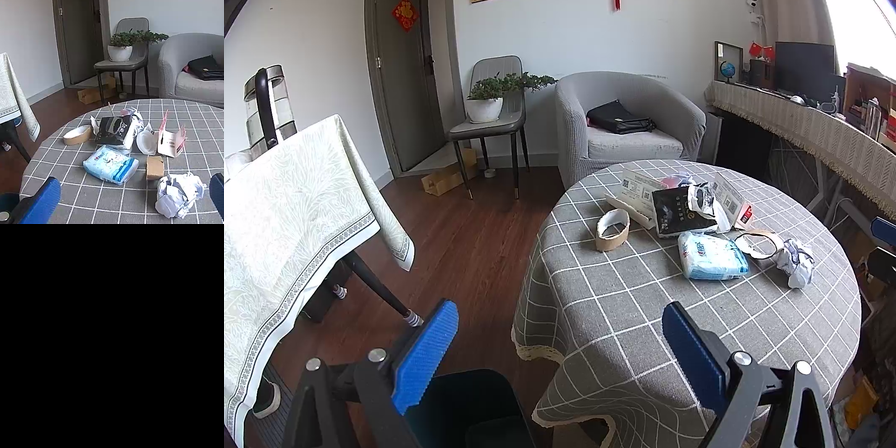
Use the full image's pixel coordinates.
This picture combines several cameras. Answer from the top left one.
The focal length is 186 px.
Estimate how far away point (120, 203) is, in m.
0.228
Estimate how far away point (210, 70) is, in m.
1.192
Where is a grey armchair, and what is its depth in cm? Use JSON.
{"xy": [211, 91], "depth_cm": 105.4}
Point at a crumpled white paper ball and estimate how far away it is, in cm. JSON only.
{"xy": [178, 195], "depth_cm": 19.7}
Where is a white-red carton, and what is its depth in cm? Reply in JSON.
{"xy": [172, 141], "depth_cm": 34.2}
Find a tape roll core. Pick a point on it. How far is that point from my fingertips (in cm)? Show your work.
Where the fingertips would meet: at (135, 174), depth ~ 12.9 cm
Tape roll core: at (76, 135), depth ~ 36.4 cm
Forward = object depth - fingertip depth = 36.4 - 12.9 = 23.5 cm
Right of the fingertips ~ -11.7 cm
Down from the fingertips ~ -1.1 cm
Total distance = sqrt(forward**2 + right**2 + down**2) = sqrt(23.5**2 + (-11.7)**2 + (-1.1)**2) = 26.3 cm
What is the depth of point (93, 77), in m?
2.800
